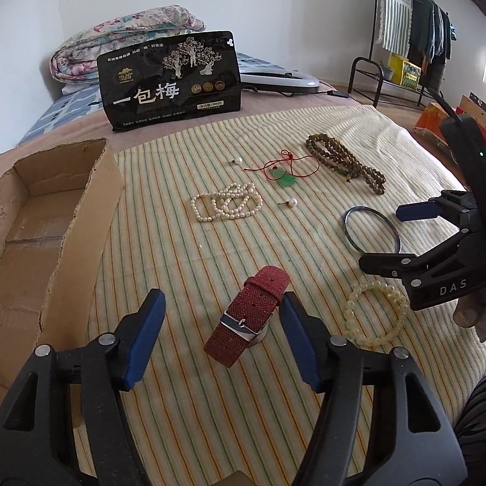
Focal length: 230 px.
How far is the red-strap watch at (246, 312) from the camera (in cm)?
10.7
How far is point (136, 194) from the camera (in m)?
0.234
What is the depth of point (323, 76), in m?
1.543
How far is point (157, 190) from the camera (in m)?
0.234
